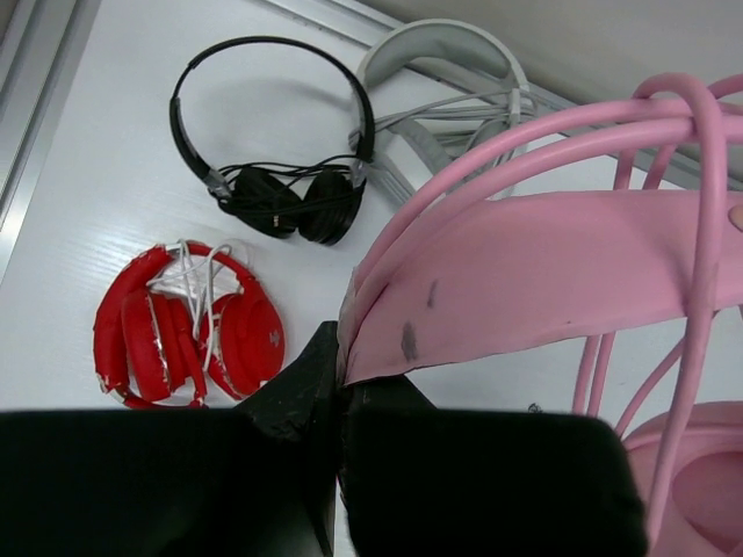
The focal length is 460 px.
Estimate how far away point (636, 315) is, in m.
0.085
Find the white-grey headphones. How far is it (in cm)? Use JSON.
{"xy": [453, 41], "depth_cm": 43.7}
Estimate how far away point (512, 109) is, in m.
0.398
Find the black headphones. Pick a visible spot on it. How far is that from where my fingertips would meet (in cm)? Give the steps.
Where the fingertips would meet: pixel (352, 333), depth ≈ 14.9 cm
Black headphones: pixel (249, 192), depth ≈ 37.8 cm
Forward = object depth − fingertip depth = 37.8 − 14.9 = 22.9 cm
Right of the fingertips ≈ -9.6 cm
Down from the fingertips ≈ -9.2 cm
Straight-line distance = √(forward² + right² + down²) = √(22.9² + (-9.6)² + (-9.2)²) = 26.5 cm
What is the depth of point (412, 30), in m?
0.434
